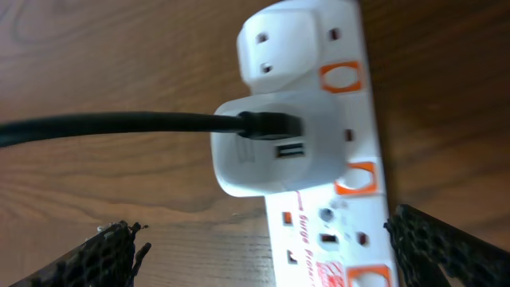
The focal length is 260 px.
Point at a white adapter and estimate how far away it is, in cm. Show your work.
Pixel: (263, 167)
Opposite edges: (212, 151), (342, 134)
Size in pixels = sqrt((342 - 212)^2 + (151 - 134)^2) = 131 px
True size: about 6.4 cm
Distance from the camera = focal length * true size / size in pixels = 260 * 6.4 / 131 = 12.7 cm
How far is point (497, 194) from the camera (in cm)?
13.1
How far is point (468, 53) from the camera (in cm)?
13.5
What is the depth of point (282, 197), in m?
0.153
